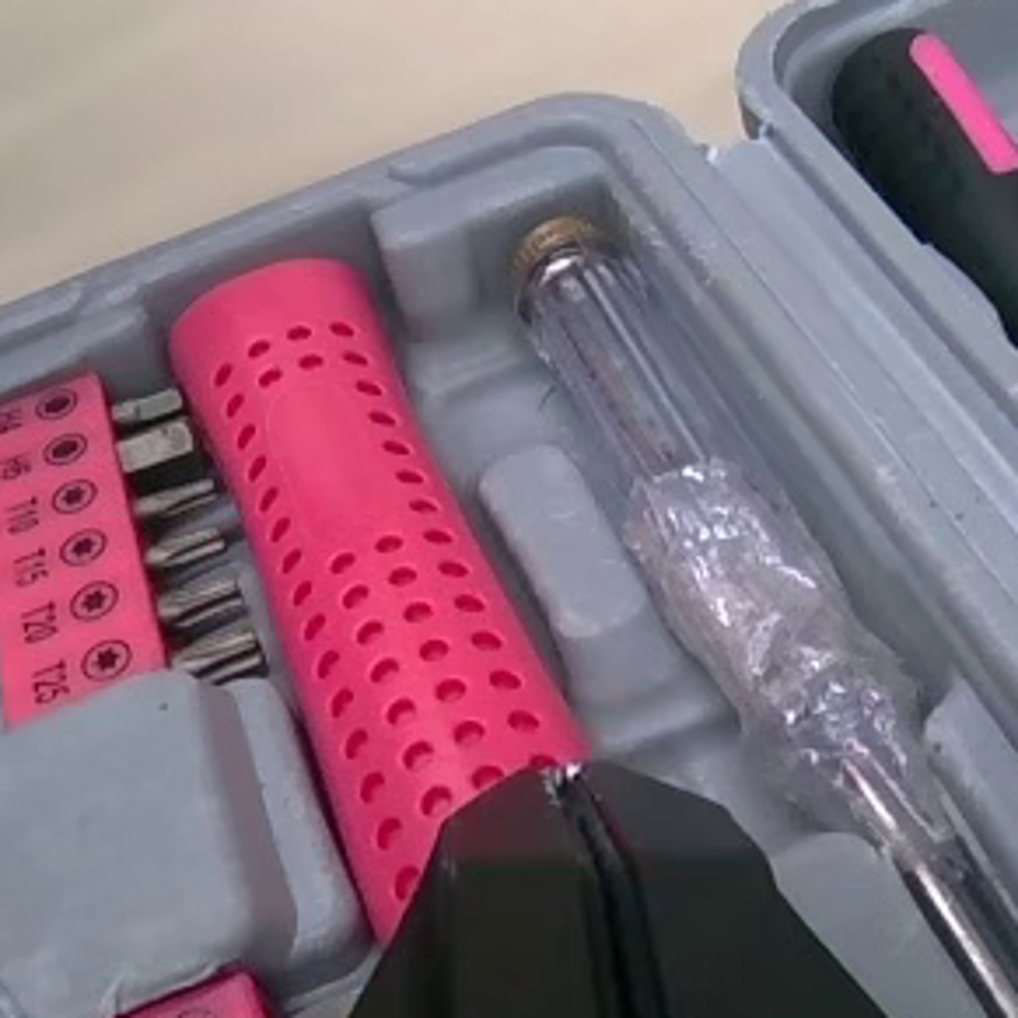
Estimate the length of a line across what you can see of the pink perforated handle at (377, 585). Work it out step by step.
Real span ≈ 2.0 cm
Edge pixels: (274, 622), (482, 549)
Apparent span = √((482 − 274)² + (622 − 549)²) = 220 px
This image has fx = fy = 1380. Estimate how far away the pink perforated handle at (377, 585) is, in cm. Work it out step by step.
Distance from the camera = focal length × real span ÷ apparent span = 1380 × 2.0 ÷ 220 = 12.5 cm
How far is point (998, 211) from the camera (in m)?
0.13
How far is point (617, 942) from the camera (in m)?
0.08
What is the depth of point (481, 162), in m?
0.15
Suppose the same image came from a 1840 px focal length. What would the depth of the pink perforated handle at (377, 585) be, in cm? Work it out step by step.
Distance from the camera = focal length × real span ÷ apparent span = 1840 × 2.0 ÷ 220 = 16.7 cm
